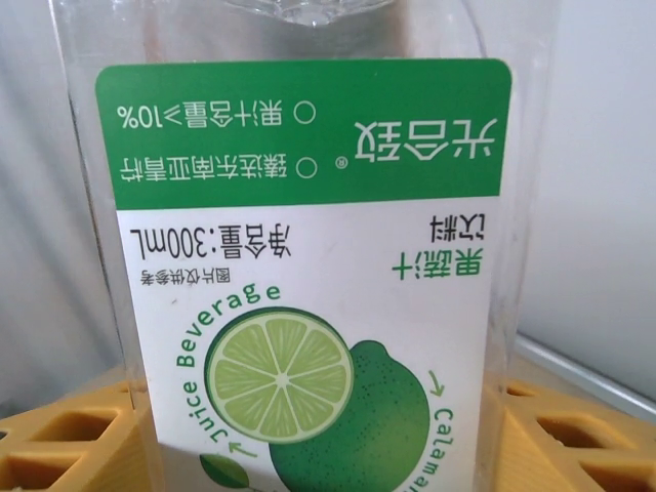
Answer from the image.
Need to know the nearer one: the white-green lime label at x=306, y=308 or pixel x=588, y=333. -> The white-green lime label at x=306, y=308
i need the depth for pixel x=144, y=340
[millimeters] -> 60 millimeters
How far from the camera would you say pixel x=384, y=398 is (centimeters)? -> 6.2 centimeters
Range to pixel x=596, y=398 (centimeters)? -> 56.2 centimeters
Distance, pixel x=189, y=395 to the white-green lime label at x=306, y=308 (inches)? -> 0.9 inches
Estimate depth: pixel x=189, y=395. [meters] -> 0.061 meters
